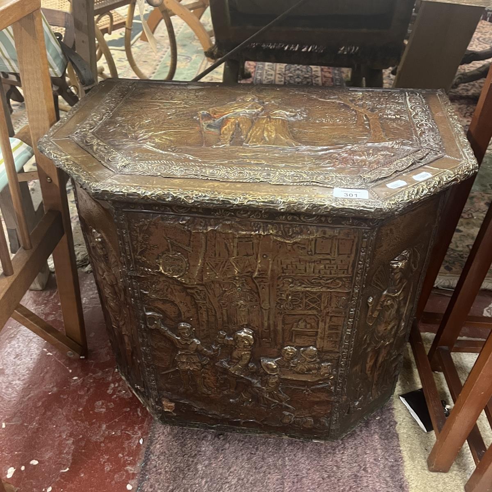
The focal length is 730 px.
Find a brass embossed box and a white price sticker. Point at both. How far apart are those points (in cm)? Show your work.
Brass embossed box: pixel (258, 243), depth ~ 74.6 cm
White price sticker: pixel (350, 193), depth ~ 70.9 cm
Gap across the image ~ 10.1 cm
Depth gap = 74.6 - 70.9 = 3.7 cm
Straight-line distance = sqrt(gap across the image**2 + depth gap**2) = sqrt(10.1**2 + 3.7**2) = 10.8 cm
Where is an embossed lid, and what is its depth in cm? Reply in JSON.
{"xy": [263, 145], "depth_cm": 79.5}
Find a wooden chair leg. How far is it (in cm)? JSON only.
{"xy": [47, 168], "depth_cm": 88.5}
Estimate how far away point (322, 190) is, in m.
0.715
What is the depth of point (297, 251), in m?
0.747
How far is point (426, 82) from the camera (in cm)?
104.7
